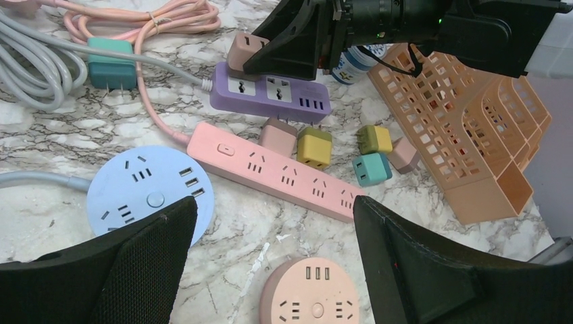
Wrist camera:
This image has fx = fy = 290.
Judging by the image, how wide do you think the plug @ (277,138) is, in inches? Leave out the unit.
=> 1.8
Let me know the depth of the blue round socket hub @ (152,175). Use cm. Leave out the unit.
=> 27.4
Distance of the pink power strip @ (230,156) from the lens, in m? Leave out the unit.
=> 0.316
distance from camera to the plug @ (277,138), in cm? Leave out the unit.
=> 35.4
